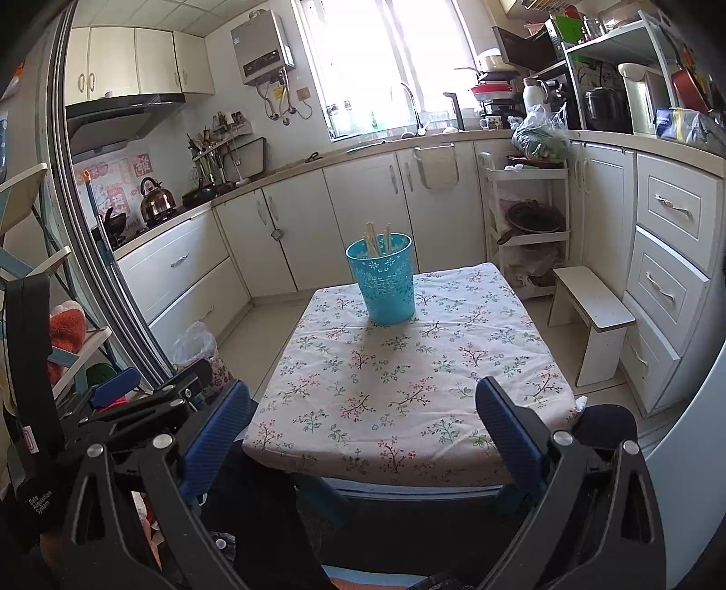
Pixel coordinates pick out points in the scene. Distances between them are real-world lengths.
Q: Tell me the distance between the point at [187, 122] and the point at [297, 225]. No need to be exact.
A: 1.4 m
Q: What is the distance between the camera and the point at [311, 168]? No need to be exact.
A: 1.2 m
Q: Say which is nearer to the lens: the point at [491, 479] or the point at [187, 122].
A: the point at [491, 479]
Q: Give the depth of the point at [195, 311] relative to the camera. No need to be exact.
A: 1.3 m
Q: Guess how far the point at [171, 190] is from the lens. No need to be exact.
A: 1.6 m
Q: depth of the point at [297, 225]
No need to be exact.
A: 1.4 m
Q: What's the as-the-crow-flies distance from the point at [311, 168] to the point at [491, 479]? No need to be exact.
A: 1.4 m
Q: What depth does the camera see the point at [316, 361] at? No need to be exact.
A: 0.5 m
